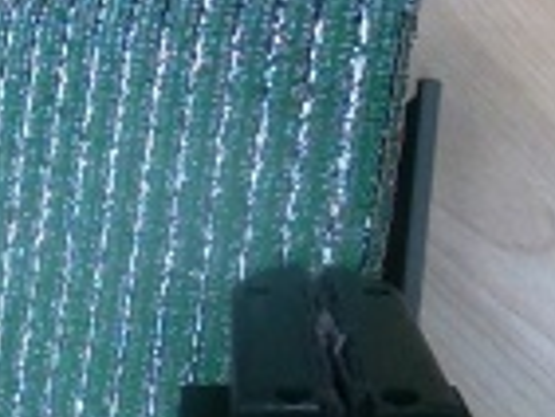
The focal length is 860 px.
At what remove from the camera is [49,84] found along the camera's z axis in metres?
0.15

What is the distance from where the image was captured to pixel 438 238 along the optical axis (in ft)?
0.57

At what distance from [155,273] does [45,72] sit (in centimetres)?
4.2

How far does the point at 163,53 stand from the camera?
136 mm

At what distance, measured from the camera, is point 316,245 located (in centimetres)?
12.0

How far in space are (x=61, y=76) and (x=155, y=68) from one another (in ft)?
0.06

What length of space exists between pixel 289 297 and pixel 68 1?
73 mm

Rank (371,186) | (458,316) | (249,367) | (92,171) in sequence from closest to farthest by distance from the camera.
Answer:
(249,367) < (371,186) < (92,171) < (458,316)

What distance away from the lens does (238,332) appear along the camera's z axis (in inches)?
3.62

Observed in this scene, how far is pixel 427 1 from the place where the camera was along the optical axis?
179 millimetres

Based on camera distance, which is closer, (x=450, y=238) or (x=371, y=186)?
(x=371, y=186)

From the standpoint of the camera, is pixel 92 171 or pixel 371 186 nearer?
pixel 371 186

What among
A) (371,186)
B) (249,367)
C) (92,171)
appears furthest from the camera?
(92,171)

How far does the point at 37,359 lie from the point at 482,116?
0.329 feet

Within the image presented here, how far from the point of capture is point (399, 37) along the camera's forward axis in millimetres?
117

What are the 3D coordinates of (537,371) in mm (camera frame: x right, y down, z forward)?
(53, 33, 175)

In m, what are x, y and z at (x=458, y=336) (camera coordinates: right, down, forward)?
(0.036, 0.026, 0.173)

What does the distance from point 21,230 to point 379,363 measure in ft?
0.26

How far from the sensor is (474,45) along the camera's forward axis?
18.0cm

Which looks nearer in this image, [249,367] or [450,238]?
[249,367]

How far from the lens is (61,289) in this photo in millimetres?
138

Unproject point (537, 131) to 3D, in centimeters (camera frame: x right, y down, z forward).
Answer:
(5.2, -1.5, 18.0)
